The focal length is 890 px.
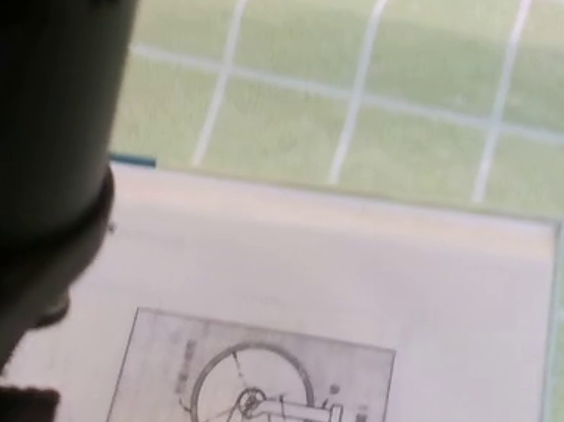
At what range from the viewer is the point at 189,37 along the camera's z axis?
27.4 cm

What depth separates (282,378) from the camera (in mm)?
220

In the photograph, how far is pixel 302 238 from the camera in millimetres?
231

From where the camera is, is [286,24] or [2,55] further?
[286,24]

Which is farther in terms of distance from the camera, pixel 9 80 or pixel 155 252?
pixel 155 252

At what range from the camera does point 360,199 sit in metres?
0.244

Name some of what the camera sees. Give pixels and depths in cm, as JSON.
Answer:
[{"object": "book", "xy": [365, 299], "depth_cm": 22.2}]

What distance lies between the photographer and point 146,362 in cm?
22.9

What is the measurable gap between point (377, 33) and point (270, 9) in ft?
0.115

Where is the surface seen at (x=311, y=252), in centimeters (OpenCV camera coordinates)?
(0.8, 1.1, 23.0)

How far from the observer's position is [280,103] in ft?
0.859

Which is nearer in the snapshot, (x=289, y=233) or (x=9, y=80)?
(x=9, y=80)

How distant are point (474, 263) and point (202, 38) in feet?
0.367

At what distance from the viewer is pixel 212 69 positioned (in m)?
0.270

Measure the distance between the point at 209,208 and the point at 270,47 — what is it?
0.185 feet

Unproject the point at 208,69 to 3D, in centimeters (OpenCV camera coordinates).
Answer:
(-2.2, -4.3, 27.0)

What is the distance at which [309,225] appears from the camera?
0.767 ft

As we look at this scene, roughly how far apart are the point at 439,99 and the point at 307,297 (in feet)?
0.231
